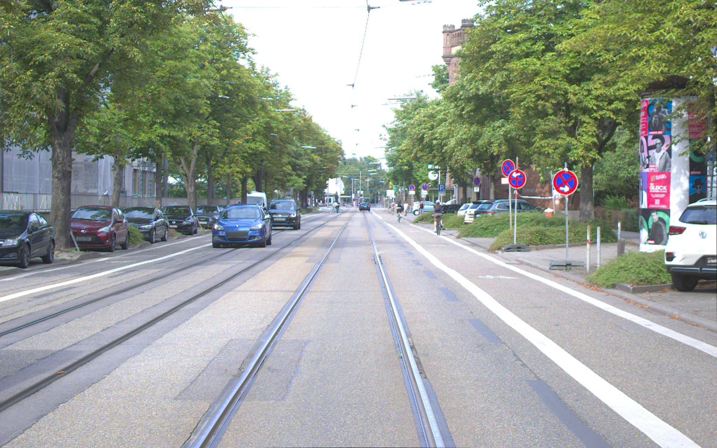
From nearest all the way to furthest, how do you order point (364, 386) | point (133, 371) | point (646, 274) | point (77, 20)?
point (364, 386) → point (133, 371) → point (646, 274) → point (77, 20)

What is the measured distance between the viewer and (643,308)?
773 inches

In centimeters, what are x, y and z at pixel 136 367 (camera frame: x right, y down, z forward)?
(-197, 133, 1151)

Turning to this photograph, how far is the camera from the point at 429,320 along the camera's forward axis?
16.5 m

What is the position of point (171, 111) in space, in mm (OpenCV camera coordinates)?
(-8042, -4667, 55734)

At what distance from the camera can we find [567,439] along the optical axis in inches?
324

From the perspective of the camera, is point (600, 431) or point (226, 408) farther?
point (226, 408)

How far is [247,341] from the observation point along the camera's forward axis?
45.2 ft

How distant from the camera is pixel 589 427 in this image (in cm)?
873

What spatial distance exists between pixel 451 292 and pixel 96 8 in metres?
17.1

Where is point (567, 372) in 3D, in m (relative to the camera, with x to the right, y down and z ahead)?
(1.93, 1.39, 11.67)

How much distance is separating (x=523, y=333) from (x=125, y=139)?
32.8m

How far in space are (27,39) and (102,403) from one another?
2570cm

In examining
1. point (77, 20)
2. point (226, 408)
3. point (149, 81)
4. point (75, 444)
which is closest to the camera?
point (75, 444)

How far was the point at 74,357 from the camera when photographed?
488 inches

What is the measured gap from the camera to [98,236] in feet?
135

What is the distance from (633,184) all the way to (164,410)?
54.5 metres

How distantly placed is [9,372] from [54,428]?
9.69ft

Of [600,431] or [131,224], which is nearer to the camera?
[600,431]

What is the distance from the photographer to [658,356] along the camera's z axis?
42.9 feet

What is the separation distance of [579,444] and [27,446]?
3.47 metres

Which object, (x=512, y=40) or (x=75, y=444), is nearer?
(x=75, y=444)

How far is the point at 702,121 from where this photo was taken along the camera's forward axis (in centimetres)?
2893
